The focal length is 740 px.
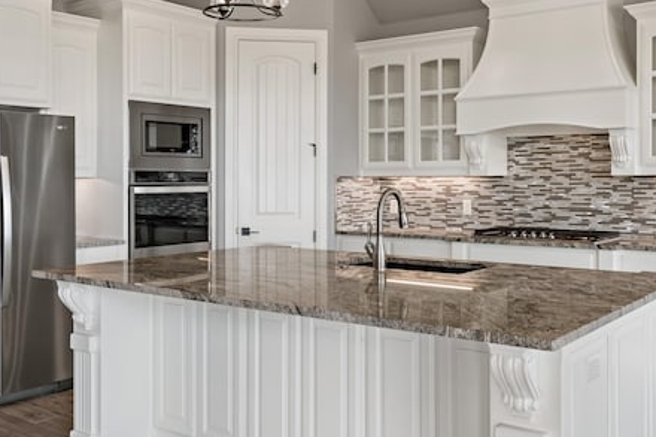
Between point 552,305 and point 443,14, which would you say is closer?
point 552,305

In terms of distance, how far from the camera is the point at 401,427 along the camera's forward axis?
271 cm

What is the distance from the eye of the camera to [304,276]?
2941mm

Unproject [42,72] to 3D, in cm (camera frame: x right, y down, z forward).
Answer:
(-175, -90, 459)

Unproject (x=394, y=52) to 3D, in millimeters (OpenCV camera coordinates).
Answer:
(521, -1301, 5746)

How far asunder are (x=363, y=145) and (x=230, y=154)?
1111 millimetres

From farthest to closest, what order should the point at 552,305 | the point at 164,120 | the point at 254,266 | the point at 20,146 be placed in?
the point at 164,120 → the point at 20,146 → the point at 254,266 → the point at 552,305

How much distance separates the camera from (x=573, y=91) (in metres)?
4.69

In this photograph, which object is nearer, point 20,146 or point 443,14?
point 20,146

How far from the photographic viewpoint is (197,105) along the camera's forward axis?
540cm

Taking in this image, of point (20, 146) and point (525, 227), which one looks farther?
point (525, 227)

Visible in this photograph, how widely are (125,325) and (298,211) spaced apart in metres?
2.37

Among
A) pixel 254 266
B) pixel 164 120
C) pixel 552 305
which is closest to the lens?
pixel 552 305

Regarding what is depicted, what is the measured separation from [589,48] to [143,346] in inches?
127

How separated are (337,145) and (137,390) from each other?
9.27 feet

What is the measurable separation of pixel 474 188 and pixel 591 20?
1617mm

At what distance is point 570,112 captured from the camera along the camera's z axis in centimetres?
472

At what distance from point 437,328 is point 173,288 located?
3.59 feet

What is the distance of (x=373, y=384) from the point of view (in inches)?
109

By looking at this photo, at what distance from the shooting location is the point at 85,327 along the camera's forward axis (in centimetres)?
334

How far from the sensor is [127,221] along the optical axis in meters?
4.99

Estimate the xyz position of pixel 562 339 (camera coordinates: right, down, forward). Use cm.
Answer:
(58, 30, 183)

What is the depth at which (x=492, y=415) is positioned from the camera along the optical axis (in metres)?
2.12
